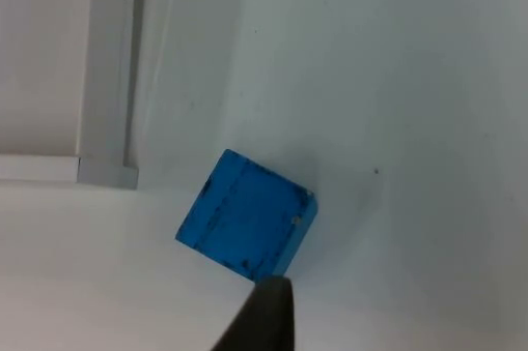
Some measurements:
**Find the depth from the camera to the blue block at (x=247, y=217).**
Approx. 29.3 centimeters

